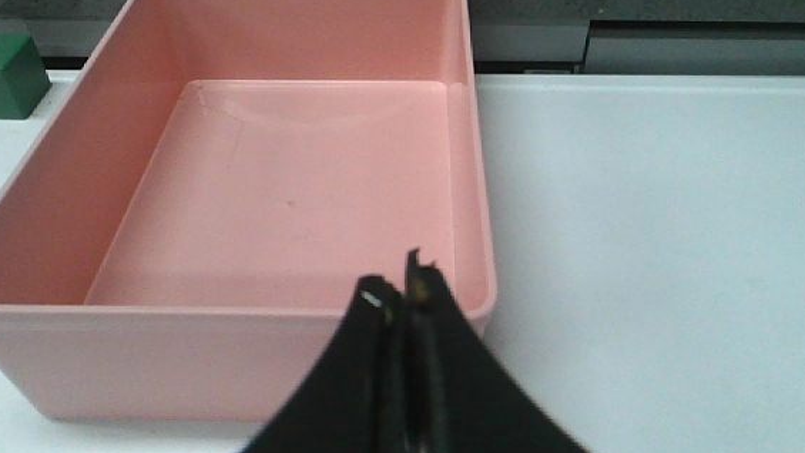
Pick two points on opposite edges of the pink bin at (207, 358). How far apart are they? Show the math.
Real size ≈ 23.6 cm
Edge pixels: (1, 193), (487, 195)
Size in pixels = √((487 − 1)² + (195 − 193)²) = 486 px
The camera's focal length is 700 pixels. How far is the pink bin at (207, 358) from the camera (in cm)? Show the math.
Distance = focal length × real size ÷ size in pixels = 700 × 23.6 ÷ 486 = 34.0 cm
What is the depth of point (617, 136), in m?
0.530
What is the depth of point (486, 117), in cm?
54.9
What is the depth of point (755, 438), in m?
0.350
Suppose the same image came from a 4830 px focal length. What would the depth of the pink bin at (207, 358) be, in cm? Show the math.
Distance = focal length × real size ÷ size in pixels = 4830 × 23.6 ÷ 486 = 234.5 cm
